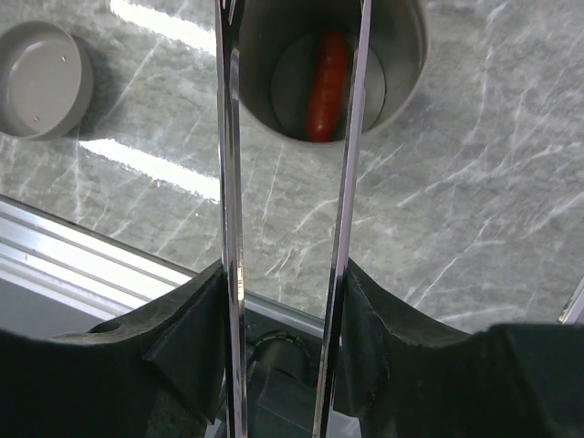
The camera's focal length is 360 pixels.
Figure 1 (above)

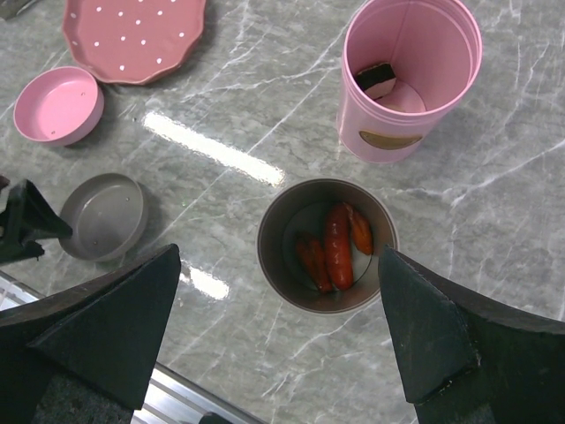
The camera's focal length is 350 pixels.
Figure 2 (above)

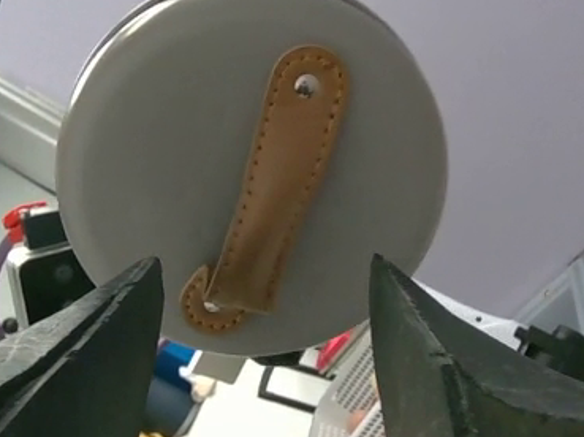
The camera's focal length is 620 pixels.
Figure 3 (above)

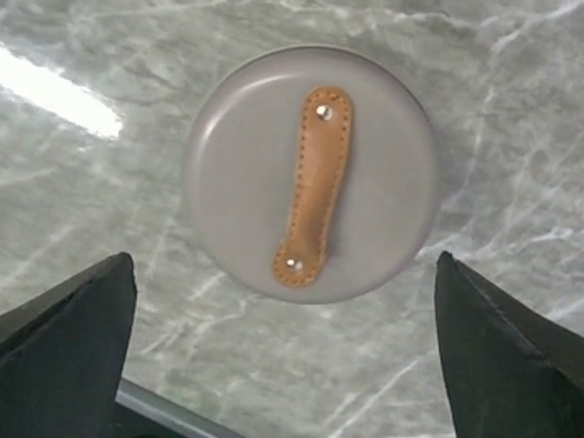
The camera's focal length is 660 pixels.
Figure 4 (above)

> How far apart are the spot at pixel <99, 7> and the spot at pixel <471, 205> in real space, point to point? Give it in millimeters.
267 mm
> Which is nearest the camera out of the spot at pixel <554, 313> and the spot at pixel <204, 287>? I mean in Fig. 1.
The spot at pixel <204, 287>
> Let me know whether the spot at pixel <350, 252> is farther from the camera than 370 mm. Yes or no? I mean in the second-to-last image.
No
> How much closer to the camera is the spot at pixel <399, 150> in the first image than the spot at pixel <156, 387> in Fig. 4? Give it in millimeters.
138 mm
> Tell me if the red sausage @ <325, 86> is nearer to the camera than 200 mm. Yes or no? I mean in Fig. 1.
No
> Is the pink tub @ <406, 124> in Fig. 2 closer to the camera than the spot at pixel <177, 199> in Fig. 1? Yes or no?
Yes
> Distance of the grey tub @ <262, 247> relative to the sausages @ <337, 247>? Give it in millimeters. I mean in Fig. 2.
131 mm
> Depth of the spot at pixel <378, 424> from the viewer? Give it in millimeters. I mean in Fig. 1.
76 mm
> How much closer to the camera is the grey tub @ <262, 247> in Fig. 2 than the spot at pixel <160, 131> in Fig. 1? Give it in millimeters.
87 mm
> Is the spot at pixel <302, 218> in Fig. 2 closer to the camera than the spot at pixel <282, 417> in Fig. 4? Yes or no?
Yes
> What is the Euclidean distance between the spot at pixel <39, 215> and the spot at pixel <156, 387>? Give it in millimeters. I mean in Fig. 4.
145 mm
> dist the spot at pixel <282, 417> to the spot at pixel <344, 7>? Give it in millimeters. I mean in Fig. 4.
286 mm
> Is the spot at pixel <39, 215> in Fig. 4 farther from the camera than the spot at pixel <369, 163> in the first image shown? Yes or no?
Yes
